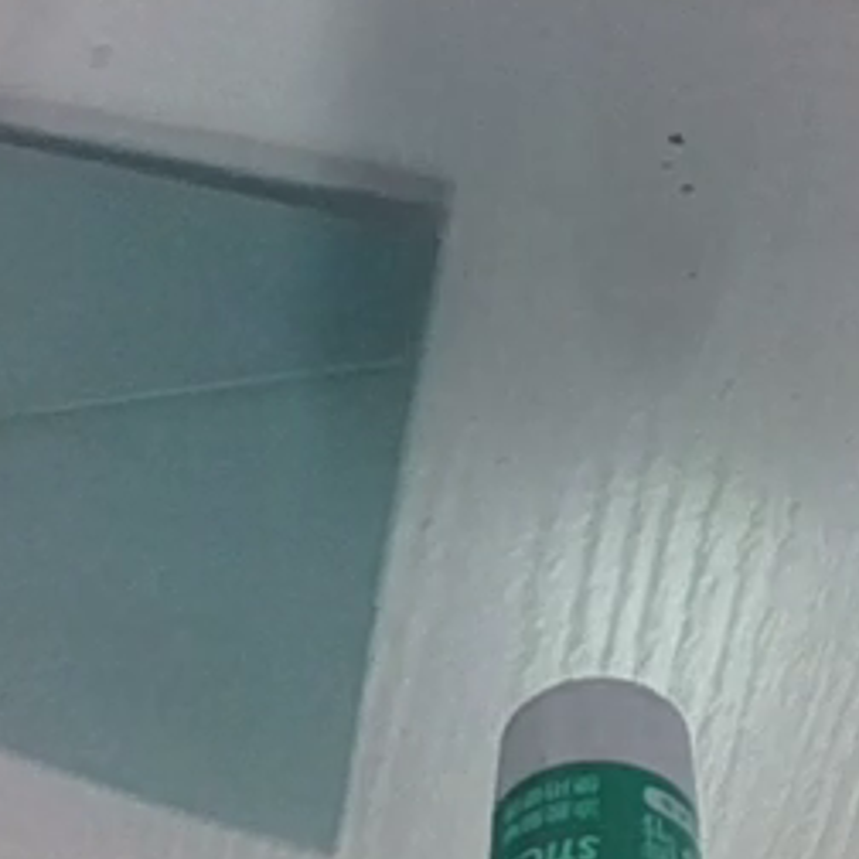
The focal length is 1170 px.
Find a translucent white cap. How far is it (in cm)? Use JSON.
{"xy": [584, 720], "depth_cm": 10.7}
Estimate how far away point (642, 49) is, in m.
0.157
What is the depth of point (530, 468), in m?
0.174
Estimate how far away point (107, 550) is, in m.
0.184
